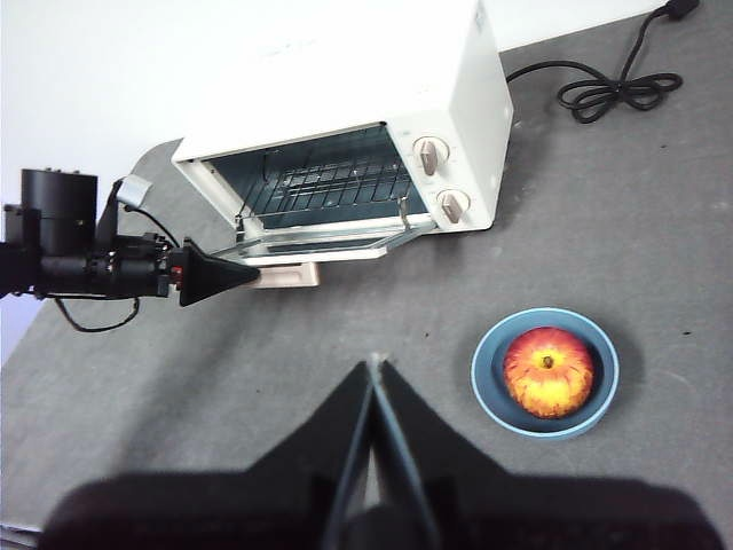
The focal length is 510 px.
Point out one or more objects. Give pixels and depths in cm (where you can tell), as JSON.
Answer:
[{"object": "wire rack", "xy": [326, 177]}, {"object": "glossy blue ceramic bowl", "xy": [493, 395], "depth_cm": 47.2}]

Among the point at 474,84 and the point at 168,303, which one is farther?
the point at 168,303

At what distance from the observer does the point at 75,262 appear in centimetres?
48.5

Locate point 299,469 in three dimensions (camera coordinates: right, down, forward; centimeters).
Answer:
(-1.2, 3.0, 7.8)

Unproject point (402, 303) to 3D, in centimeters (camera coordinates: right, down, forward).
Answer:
(3.2, 3.6, 61.6)

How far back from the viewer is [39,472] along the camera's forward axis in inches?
27.34

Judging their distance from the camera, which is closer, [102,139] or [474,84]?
[474,84]

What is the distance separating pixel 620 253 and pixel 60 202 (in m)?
0.547

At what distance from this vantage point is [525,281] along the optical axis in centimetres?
56.4

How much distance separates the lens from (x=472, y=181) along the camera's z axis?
538 millimetres

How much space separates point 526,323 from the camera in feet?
1.586

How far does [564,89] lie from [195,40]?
2.141ft

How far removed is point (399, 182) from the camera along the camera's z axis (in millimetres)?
629

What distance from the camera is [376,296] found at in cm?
63.8

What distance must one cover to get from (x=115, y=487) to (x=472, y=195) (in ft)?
1.725

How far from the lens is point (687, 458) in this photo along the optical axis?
409mm

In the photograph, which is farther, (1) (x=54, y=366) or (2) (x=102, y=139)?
(2) (x=102, y=139)

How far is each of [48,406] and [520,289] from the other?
701mm
